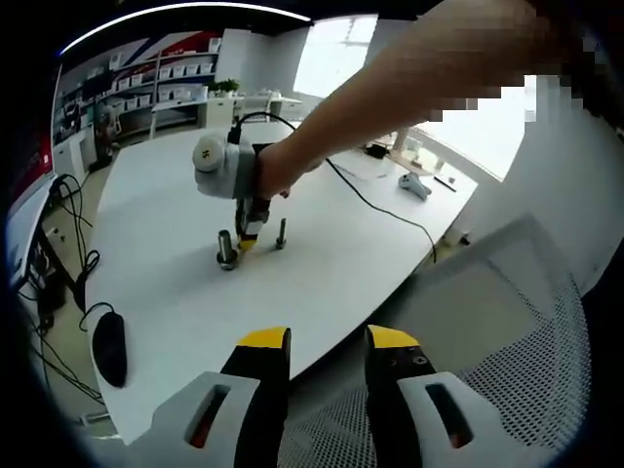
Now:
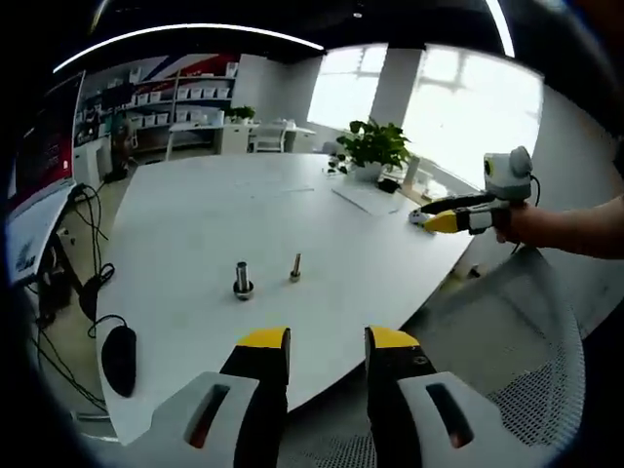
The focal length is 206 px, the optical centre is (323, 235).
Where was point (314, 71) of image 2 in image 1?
[300, 42]
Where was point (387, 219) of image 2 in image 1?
[376, 184]
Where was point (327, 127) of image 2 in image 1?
[314, 96]
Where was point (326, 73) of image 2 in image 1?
[313, 44]
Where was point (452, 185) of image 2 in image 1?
[442, 153]
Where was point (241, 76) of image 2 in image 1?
[224, 51]
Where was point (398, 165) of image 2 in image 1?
[387, 132]
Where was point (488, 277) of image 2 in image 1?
[478, 246]
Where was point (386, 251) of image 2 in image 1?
[375, 215]
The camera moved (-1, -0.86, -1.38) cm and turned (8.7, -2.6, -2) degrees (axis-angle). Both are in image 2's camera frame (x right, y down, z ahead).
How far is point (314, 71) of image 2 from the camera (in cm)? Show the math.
In image 1: (300, 42)
Lens distortion: too large to triangulate
Depth by eye: about 368.3 cm
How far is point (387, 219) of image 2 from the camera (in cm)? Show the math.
In image 1: (376, 184)
Lens distortion: small
With the camera's turn undone = (376, 184) rotated by (-8.7, 2.6, 2) degrees = (386, 218)
Parallax in x = 386 - 387 = -1 px, too small to triangulate
Depth by eye: about 74.5 cm
